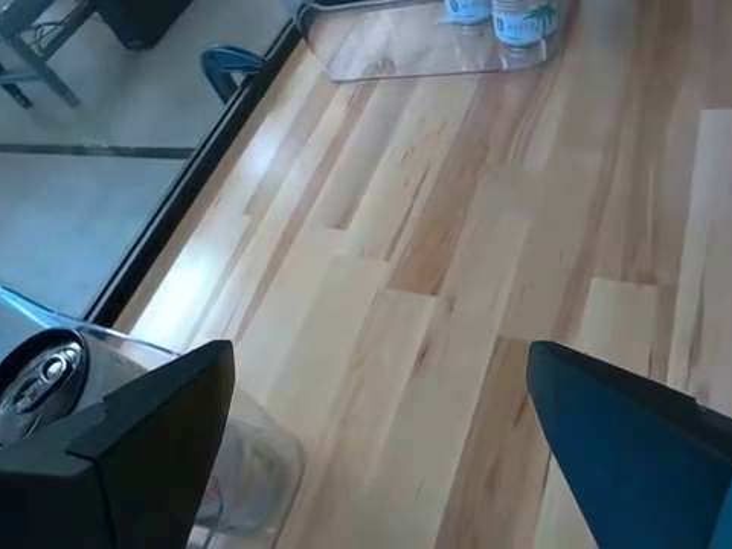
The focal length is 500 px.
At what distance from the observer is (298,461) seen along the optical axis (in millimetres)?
296

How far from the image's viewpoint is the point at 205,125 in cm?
242.6

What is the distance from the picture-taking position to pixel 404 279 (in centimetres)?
34.6

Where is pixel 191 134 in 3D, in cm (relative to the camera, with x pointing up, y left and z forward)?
(69.8, 87.6, 243.2)

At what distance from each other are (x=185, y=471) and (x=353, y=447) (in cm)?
22.2

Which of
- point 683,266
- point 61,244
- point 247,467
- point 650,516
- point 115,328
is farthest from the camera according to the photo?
point 61,244

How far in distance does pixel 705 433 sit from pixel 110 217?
2.541m

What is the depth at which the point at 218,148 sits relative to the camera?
0.513m

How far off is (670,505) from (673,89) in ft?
1.232

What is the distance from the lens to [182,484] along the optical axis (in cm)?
8.0

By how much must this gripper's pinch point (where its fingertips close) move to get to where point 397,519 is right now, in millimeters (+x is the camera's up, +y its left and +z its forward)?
(-110, -11, 151)

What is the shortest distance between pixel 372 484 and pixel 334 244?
182mm

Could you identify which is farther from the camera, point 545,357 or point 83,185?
point 83,185

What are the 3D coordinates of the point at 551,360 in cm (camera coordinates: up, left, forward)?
(-1.7, -3.6, 9.9)

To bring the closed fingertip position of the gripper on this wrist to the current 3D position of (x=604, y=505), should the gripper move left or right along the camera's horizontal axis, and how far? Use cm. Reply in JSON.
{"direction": "right", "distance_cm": 3.5}

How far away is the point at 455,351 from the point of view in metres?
0.304

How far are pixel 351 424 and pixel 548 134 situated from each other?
0.255 metres

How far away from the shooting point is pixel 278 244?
0.409 m

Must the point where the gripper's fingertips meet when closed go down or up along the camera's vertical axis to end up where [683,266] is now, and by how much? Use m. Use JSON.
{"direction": "up", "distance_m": 0.025}

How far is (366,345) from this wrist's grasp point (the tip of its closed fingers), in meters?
0.219

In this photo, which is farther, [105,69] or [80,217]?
[105,69]

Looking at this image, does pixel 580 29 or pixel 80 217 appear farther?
pixel 80 217

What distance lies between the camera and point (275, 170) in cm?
46.8

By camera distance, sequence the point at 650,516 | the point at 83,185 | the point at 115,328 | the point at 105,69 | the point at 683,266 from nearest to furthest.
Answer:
1. the point at 650,516
2. the point at 683,266
3. the point at 115,328
4. the point at 83,185
5. the point at 105,69

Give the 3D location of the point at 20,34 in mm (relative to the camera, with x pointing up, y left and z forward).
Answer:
(1497, 2152, 2957)

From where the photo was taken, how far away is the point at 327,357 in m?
0.332

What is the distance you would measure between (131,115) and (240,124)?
2666 millimetres
